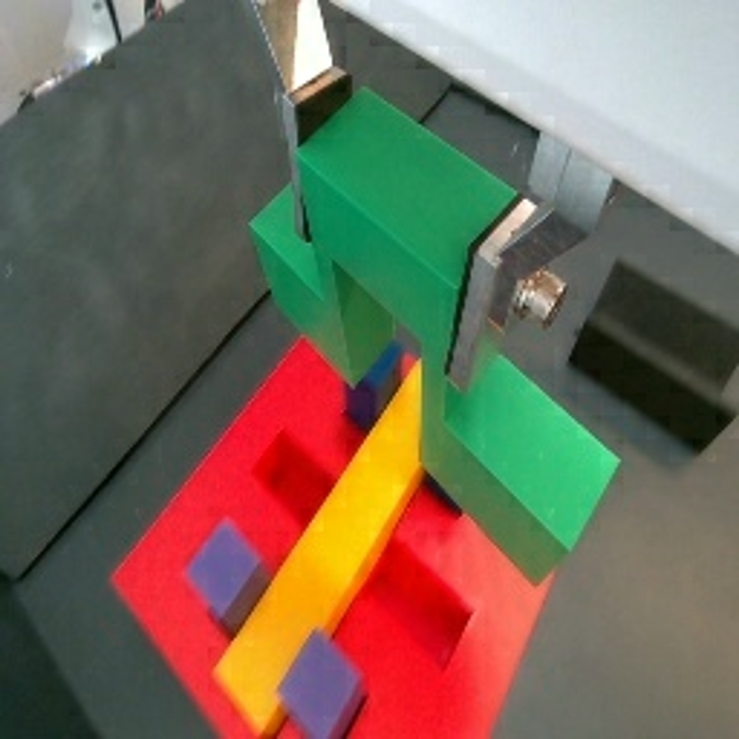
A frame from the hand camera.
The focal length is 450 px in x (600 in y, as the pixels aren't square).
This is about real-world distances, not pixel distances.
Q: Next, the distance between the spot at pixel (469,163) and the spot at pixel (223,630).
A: approx. 9.7 inches
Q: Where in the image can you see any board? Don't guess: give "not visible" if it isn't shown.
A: (197,509)
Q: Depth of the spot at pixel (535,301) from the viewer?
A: approx. 4.3 inches
